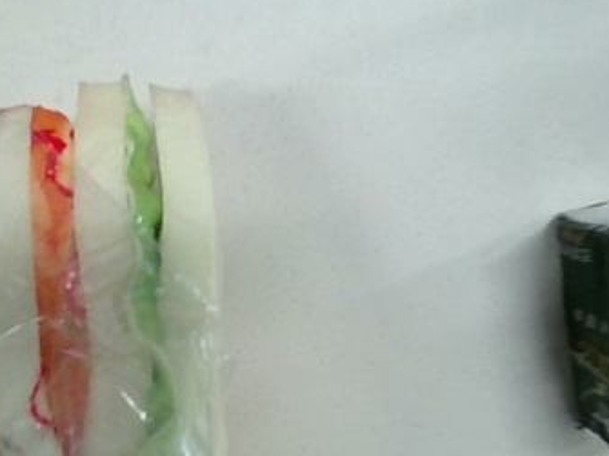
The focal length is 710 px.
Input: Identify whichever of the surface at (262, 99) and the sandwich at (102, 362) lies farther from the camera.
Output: The surface at (262, 99)
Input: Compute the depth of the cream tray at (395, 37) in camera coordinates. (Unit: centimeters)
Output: 22.1 centimeters
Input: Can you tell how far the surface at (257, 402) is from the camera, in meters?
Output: 0.224 meters
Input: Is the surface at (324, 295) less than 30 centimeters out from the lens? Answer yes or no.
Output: Yes
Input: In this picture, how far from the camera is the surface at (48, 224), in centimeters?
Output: 12.1 centimeters
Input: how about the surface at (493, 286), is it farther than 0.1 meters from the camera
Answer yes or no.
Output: Yes
